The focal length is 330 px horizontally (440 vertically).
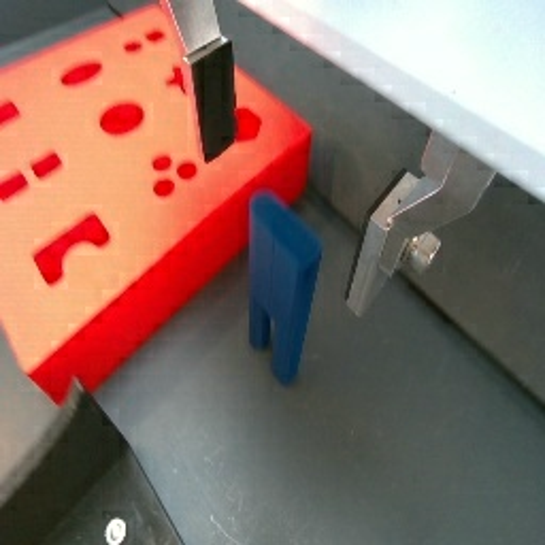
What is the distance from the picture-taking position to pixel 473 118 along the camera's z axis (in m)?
0.071

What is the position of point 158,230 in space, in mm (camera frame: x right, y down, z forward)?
(-70, -20, 215)

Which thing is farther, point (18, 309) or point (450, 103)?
point (18, 309)

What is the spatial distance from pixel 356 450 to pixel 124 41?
34.1 cm

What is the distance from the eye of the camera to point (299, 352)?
0.654ft

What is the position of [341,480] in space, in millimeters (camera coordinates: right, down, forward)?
(45, 94, 199)

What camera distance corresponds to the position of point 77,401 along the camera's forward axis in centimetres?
14.2

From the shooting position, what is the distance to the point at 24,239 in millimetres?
208

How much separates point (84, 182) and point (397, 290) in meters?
0.242

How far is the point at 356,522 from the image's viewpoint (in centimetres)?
18.9

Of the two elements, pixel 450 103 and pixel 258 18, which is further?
pixel 258 18

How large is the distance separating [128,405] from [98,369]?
2.6 centimetres

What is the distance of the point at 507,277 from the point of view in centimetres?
22.4

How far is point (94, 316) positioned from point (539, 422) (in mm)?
286

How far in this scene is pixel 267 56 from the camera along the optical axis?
0.323 meters

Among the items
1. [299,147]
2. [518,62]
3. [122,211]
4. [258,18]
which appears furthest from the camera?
[258,18]

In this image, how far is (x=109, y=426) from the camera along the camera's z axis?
0.170 meters

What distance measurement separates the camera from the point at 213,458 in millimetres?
201

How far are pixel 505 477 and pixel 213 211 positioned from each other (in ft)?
0.730

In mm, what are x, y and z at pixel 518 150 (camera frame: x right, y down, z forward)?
(52, -19, 68)

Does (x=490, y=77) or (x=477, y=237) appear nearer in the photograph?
(x=490, y=77)

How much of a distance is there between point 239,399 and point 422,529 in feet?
0.397

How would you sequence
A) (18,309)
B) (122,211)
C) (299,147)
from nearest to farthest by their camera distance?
(18,309), (122,211), (299,147)
